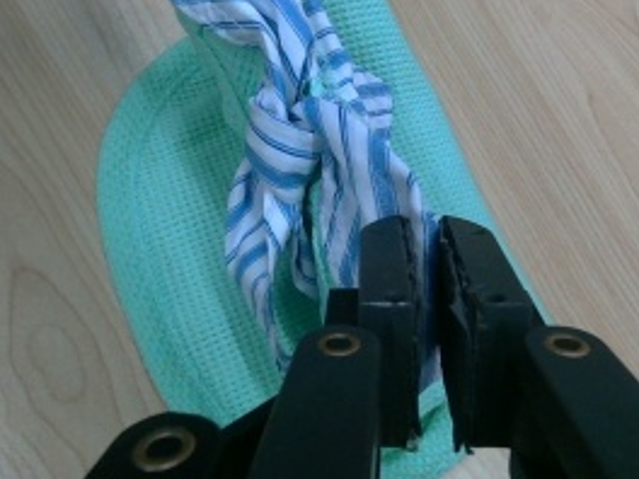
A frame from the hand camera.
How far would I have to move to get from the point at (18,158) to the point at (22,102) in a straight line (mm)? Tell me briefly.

Straight line: 21 mm.

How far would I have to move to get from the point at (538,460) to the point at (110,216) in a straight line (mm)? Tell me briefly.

Straight line: 154 mm.

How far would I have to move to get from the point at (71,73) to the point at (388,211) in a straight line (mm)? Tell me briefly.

Straight line: 155 mm.

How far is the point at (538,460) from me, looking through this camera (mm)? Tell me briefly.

Estimated at 64 mm.

